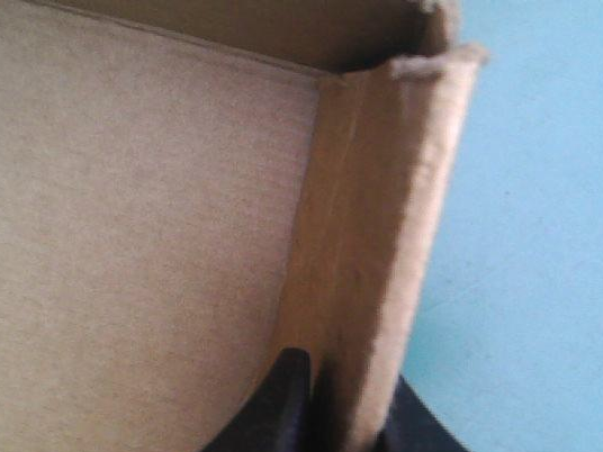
Q: Tell me the distance between the camera and the box at (207, 180).
A: 16.7 cm
Q: What translation, sideways and vertical only, points the jaws at the box at (207, 180)?
A: 3.7 cm left, 3.2 cm up
